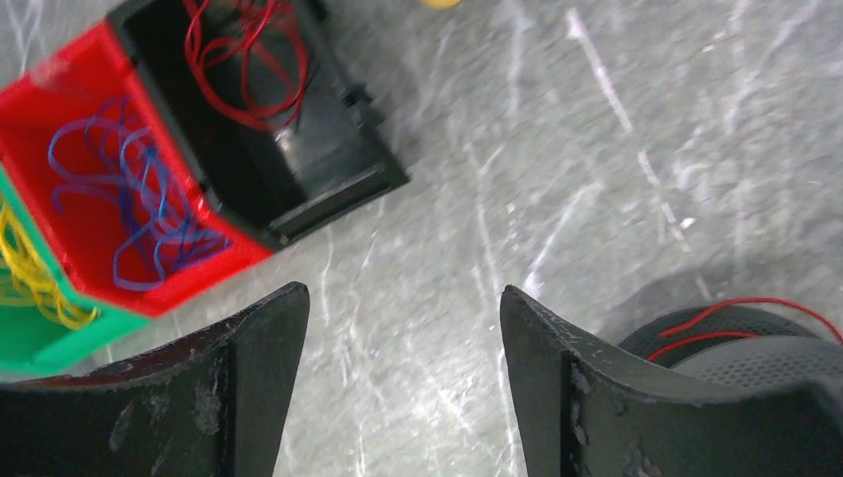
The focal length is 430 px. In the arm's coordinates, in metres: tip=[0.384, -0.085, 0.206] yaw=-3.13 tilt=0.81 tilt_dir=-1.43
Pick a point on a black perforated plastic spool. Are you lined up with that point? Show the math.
Black perforated plastic spool: pixel (736, 318)
Spot straight below the gripper: (445, 241)
Gap right in the image: about 0.218 m
Gap up in the image: about -0.052 m
Image right, in the arm's axes = (cos(yaw), sin(yaw)) = (cos(-3.13), sin(-3.13)) = (-1.000, -0.012)
Image up, in the arm's axes = (-sin(yaw), cos(yaw)) = (0.012, -1.000)
Move = gap right * image right + gap up * image up = 0.218 * (-1.000, -0.012) + (-0.052) * (0.012, -1.000) = (-0.219, 0.049) m
New position = tip + move = (0.384, -0.085) + (-0.219, 0.049) = (0.165, -0.036) m
Length of the move = sqrt((-0.219)^2 + 0.049^2) = 0.224 m
Lined up (within 0.02 m)? 0.224 >= 0.02, so no
